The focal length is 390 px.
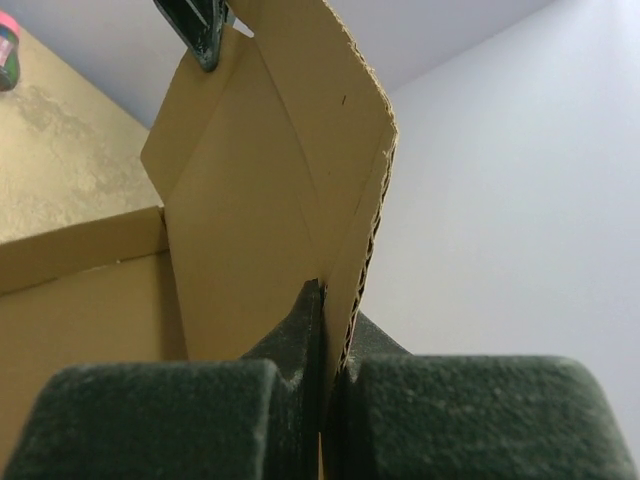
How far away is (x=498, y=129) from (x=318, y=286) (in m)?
0.665

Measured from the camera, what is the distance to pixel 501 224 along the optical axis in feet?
1.975

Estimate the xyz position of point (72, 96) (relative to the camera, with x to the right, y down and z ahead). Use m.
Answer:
(-0.436, -0.255, 0.664)

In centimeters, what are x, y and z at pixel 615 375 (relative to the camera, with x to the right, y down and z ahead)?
(33.3, 15.0, 44.7)

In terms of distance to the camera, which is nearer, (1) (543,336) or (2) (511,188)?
(1) (543,336)

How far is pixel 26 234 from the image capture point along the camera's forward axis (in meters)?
0.500

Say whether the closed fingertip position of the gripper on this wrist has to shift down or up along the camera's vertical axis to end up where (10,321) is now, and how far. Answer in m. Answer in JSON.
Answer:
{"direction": "down", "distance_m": 0.053}

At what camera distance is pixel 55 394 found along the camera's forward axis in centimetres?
3.3

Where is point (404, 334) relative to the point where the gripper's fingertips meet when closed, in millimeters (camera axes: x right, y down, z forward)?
(118, 119, 442)

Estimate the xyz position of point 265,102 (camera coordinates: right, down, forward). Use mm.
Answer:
(-38, -88, 242)

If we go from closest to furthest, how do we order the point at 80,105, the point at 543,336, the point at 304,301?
the point at 304,301, the point at 543,336, the point at 80,105

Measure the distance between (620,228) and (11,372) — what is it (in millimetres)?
695

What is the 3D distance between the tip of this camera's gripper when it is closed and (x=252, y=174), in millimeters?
116

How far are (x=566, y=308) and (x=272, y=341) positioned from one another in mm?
529

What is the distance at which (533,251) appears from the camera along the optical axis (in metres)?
0.559

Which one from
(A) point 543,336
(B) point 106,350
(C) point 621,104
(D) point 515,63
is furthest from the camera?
(D) point 515,63

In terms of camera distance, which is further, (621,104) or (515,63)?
(515,63)

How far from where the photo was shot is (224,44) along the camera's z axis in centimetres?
31.3

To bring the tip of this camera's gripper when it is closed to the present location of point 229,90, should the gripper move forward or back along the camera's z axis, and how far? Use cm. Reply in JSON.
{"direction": "forward", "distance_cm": 14.9}

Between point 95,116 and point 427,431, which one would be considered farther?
point 95,116

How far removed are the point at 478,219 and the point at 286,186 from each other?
49.8cm

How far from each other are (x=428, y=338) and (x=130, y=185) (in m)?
0.573

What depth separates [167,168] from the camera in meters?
0.370

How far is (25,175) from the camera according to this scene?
532 mm

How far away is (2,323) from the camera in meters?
0.345

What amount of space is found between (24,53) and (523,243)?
82.4 centimetres

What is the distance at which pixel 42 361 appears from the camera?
32.9cm
